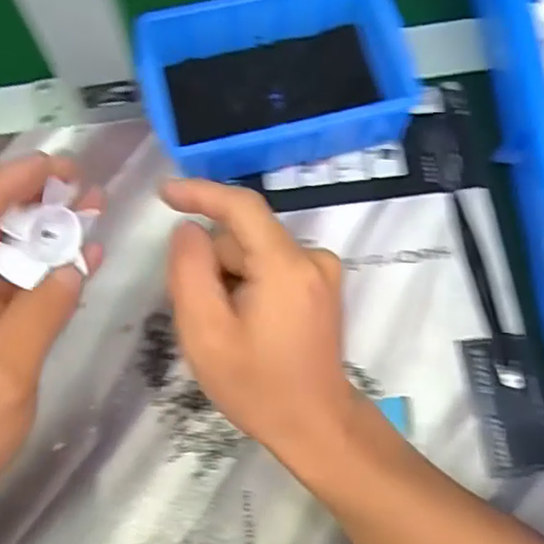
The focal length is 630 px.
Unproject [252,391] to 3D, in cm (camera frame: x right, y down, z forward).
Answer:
(-0.8, 4.8, 25.8)

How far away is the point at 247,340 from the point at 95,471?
0.461 ft

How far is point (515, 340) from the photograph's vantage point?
35.0cm

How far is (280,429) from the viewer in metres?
0.265

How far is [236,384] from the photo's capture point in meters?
0.257

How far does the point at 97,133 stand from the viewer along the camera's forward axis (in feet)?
1.296

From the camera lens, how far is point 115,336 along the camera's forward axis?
35.6 centimetres

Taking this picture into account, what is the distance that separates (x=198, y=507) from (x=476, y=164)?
252mm

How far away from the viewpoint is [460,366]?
13.81 inches

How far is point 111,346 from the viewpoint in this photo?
0.354 meters

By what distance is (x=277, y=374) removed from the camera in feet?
0.834

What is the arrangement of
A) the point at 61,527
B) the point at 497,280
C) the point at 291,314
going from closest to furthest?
1. the point at 291,314
2. the point at 61,527
3. the point at 497,280

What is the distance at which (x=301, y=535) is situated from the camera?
12.83 inches

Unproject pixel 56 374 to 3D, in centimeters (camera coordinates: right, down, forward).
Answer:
(-11.6, 5.5, 34.6)

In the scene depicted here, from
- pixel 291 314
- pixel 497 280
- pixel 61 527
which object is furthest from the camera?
pixel 497 280

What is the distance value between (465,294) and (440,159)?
8.5 centimetres

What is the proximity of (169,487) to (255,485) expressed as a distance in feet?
0.146

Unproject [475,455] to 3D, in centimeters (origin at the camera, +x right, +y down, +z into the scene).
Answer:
(10.5, 9.5, 33.3)

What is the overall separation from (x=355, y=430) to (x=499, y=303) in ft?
0.439

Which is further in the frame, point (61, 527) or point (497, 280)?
point (497, 280)

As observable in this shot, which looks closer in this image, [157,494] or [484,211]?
[157,494]

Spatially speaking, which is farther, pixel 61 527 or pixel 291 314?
pixel 61 527

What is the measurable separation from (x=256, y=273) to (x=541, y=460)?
0.192m
